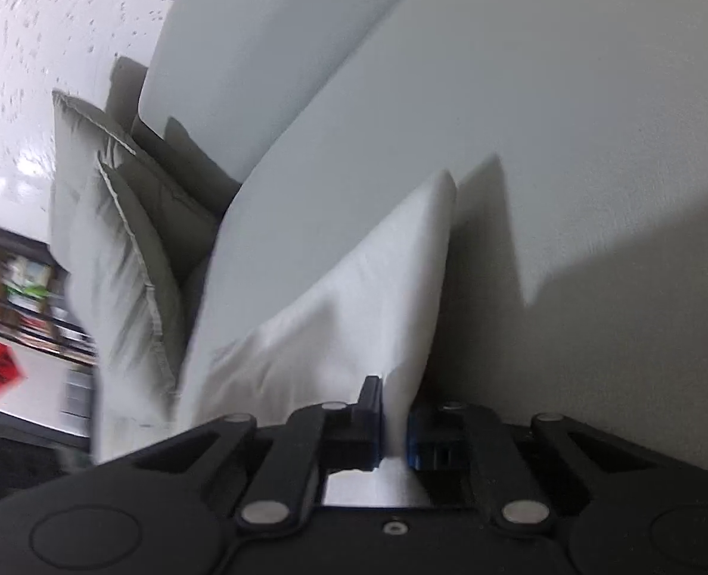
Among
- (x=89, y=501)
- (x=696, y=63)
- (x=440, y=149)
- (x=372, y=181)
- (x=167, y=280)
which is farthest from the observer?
(x=167, y=280)

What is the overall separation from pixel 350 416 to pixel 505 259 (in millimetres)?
75

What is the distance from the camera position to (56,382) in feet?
8.104

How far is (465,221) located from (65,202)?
0.997 meters

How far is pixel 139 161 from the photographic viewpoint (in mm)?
682

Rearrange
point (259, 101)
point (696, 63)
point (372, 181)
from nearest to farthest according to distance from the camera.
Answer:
point (696, 63)
point (372, 181)
point (259, 101)

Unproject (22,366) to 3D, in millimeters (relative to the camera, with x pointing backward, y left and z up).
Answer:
(-2381, 2287, -535)

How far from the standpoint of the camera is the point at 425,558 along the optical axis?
4.8 cm

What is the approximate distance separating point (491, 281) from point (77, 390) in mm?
3094

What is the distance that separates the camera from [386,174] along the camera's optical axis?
23.6cm

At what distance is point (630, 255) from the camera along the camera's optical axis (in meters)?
0.100

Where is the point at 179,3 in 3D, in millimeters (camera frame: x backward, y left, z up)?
(-459, 238, 364)

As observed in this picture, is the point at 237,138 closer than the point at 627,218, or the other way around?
the point at 627,218

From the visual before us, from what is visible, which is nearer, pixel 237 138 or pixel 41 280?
pixel 237 138

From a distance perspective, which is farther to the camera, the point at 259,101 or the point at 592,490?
the point at 259,101

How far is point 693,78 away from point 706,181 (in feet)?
0.121

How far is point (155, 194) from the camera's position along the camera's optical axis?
69.7 cm

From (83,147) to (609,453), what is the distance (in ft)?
2.803

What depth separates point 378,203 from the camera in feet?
0.761

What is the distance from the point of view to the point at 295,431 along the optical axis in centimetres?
8.5

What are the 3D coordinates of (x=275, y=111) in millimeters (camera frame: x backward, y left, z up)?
(-540, 105, 227)

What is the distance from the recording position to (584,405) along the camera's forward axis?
9.9 cm

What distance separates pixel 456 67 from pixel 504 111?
62 mm
